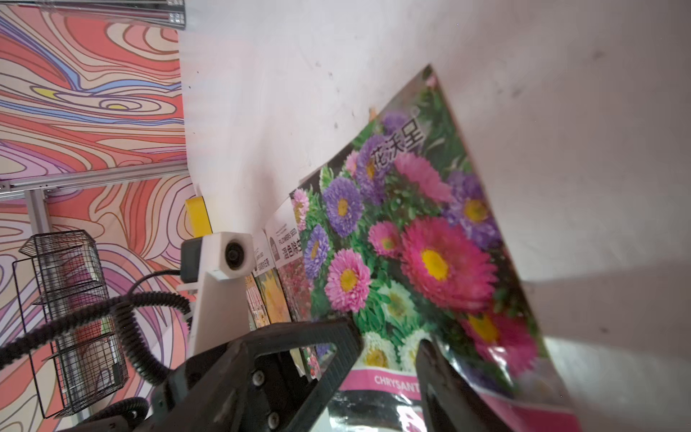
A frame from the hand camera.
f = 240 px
<question>Can you tell how far the spot at (x=99, y=266) is from the camera? Answer in a sentence.</question>
<answer>The camera is 0.644 meters from the spot at (x=99, y=266).</answer>
<question>Can you tell how far the spot at (x=299, y=192) is from the camera? Answer in a sentence.</question>
<answer>The camera is 0.178 meters from the spot at (x=299, y=192).</answer>
<question>Can you tell how far the spot at (x=404, y=85) is from the camera? Answer in a sentence.</question>
<answer>The camera is 0.088 meters from the spot at (x=404, y=85).</answer>
<question>Can you tell how far the spot at (x=454, y=293) is from the camera? Answer in a sentence.</question>
<answer>The camera is 0.093 meters from the spot at (x=454, y=293).</answer>
<question>Can you tell how far the spot at (x=59, y=176) is from the camera? Answer in a sentence.</question>
<answer>The camera is 0.681 meters from the spot at (x=59, y=176).</answer>
<question>Can you tell how far the spot at (x=564, y=279) is from the camera? Answer in a sentence.</question>
<answer>The camera is 0.064 meters from the spot at (x=564, y=279).</answer>
